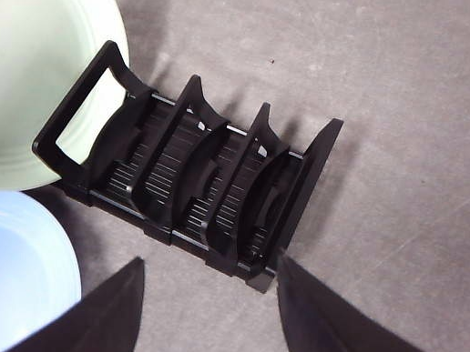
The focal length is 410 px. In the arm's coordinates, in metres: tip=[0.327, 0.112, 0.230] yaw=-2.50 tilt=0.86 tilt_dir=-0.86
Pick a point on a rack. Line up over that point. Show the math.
Rack: pixel (192, 177)
Where the gripper would land: (230, 341)
Offset right in the picture ≈ -0.027 m
Offset up in the picture ≈ 0.119 m
Picture right, in the arm's axes = (cos(yaw), sin(yaw)) = (cos(-2.50), sin(-2.50)) = (-0.801, -0.598)
Picture up, in the arm's axes = (-sin(yaw), cos(yaw)) = (0.598, -0.801)
Move = offset right × picture right + offset up × picture up = -0.027 × (-0.801, -0.598) + 0.119 × (0.598, -0.801) = (0.093, -0.079) m
Target = tip + move = (0.327, 0.112) + (0.093, -0.079) = (0.420, 0.033) m
Distance to move = √(0.093² + (-0.079)²) = 0.122 m
Already lined up (within 0.02 m)? 0.122 ≥ 0.02, so no
